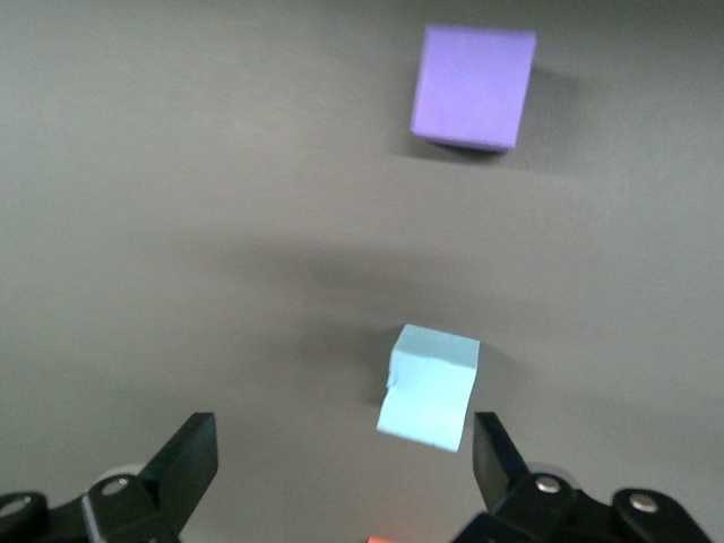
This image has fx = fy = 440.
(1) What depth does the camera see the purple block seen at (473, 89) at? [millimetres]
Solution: 253 millimetres
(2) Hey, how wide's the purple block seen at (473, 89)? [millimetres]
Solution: 64 millimetres
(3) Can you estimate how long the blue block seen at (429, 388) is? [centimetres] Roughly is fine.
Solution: 8 centimetres
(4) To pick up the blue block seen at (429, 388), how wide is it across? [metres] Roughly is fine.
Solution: 0.06 metres
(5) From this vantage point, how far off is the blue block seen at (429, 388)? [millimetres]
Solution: 296 millimetres
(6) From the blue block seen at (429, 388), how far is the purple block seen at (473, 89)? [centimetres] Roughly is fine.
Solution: 19 centimetres
